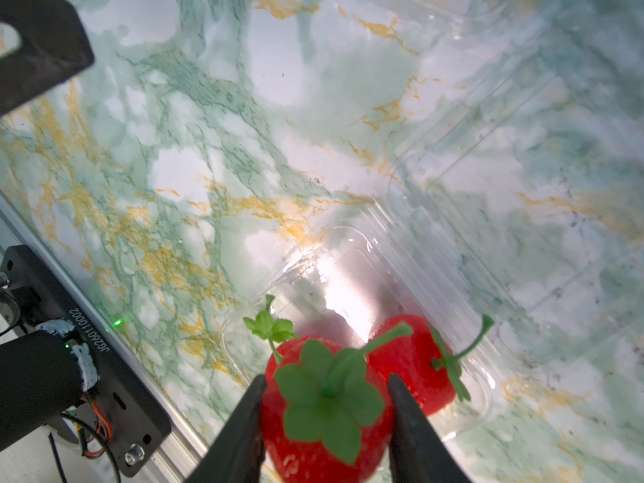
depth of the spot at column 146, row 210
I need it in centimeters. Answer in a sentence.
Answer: The image puts the spot at column 146, row 210 at a depth of 18.3 centimeters.
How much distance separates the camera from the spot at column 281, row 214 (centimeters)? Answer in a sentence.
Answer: Measured from the camera, the spot at column 281, row 214 is 15.4 centimeters away.
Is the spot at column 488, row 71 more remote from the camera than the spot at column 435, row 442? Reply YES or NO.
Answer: YES
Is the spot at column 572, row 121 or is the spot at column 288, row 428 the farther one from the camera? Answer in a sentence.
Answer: In this photo, of the spot at column 572, row 121 and the spot at column 288, row 428, the more distant one is the spot at column 572, row 121.
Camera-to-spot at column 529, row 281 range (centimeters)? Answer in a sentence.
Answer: The spot at column 529, row 281 sits 12.5 centimeters from the camera.
